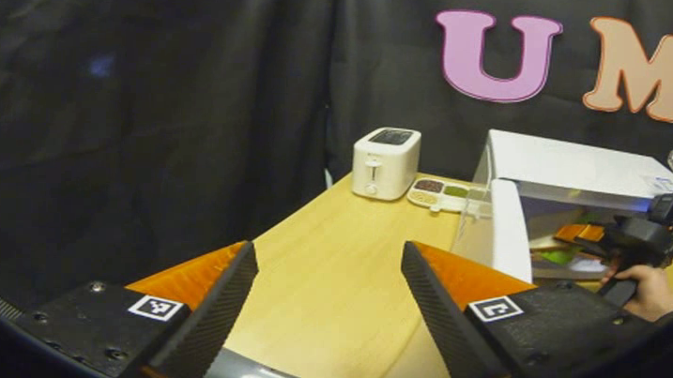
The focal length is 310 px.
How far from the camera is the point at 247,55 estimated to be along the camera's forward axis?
2.028ft

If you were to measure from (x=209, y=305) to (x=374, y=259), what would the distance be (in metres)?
0.458

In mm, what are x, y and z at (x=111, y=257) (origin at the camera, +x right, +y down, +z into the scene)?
(-488, 203, 511)

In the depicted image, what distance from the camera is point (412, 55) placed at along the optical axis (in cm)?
73.3

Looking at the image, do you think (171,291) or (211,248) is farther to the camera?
(211,248)

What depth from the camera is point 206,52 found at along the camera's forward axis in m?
0.533

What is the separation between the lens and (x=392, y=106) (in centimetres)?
82.1

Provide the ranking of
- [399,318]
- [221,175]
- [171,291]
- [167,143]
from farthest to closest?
[221,175]
[167,143]
[399,318]
[171,291]

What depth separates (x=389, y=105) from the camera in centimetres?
82.4

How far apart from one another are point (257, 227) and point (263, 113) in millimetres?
380

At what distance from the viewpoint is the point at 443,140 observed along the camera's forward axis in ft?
2.618

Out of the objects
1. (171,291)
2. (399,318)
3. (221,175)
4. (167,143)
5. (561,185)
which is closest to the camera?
(171,291)

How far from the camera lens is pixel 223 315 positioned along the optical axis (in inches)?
3.97

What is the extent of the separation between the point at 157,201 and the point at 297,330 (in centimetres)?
43.3

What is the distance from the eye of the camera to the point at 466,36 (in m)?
0.618

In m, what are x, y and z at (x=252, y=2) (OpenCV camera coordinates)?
(-0.205, -0.492, 0.557)

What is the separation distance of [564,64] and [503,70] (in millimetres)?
172

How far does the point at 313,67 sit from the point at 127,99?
0.547 metres

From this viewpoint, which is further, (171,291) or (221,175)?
(221,175)

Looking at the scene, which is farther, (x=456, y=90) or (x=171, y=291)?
(x=456, y=90)

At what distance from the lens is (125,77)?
1.376 feet

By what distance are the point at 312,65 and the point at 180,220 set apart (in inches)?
23.96

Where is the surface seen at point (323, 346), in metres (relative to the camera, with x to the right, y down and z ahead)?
(-0.016, 0.241, 0.347)
